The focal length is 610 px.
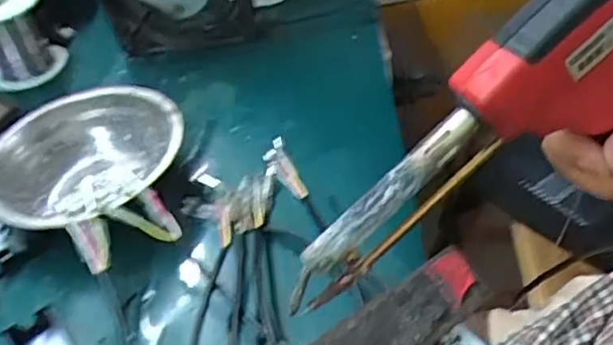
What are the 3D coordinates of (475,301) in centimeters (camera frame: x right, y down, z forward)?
(8.0, 6.1, 28.5)

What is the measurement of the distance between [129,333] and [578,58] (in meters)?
0.264

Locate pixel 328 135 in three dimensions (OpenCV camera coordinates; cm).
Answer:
(2.5, -4.0, 67.6)

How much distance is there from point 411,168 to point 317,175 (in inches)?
19.24

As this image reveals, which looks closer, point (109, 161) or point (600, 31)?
point (600, 31)

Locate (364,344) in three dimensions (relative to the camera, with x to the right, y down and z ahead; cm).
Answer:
(2.6, 7.6, 26.8)

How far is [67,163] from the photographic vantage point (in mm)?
443

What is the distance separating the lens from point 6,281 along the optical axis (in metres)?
0.381

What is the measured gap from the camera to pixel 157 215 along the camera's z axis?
0.352 m

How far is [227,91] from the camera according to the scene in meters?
0.551

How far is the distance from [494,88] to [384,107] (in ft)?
1.491

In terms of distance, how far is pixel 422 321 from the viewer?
277 mm

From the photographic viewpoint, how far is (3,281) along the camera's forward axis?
381mm

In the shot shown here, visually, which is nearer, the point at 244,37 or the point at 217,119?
the point at 217,119

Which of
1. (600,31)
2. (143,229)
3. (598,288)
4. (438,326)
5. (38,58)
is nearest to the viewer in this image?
(600,31)

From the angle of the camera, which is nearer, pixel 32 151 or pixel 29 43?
pixel 32 151

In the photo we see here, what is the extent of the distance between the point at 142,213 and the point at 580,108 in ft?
0.780

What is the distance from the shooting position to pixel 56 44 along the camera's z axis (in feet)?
1.916

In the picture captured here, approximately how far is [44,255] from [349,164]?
15.89 inches

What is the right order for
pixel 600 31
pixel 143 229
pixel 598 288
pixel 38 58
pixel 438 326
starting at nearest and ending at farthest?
pixel 600 31, pixel 438 326, pixel 143 229, pixel 598 288, pixel 38 58

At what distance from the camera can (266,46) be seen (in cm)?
56.7

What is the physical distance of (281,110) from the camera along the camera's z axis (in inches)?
25.02

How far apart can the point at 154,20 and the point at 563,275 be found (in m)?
0.486
